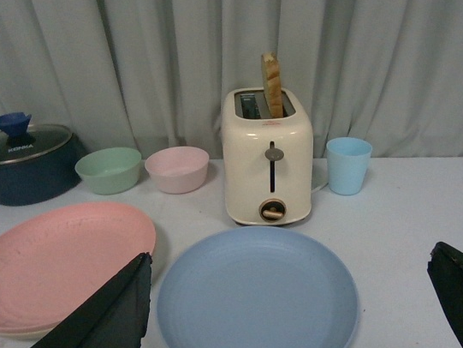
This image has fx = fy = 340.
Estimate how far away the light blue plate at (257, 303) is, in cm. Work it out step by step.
Physical span ≈ 22.4 cm
Edges: (157, 303), (358, 303)
Span in the image = 358 - 157 = 201 px
Depth = focal length * physical span / span in the image = 340 * 22.4 / 201 = 37.9 cm
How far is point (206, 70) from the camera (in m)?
0.60
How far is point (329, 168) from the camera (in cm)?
59.7
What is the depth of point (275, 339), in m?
0.36
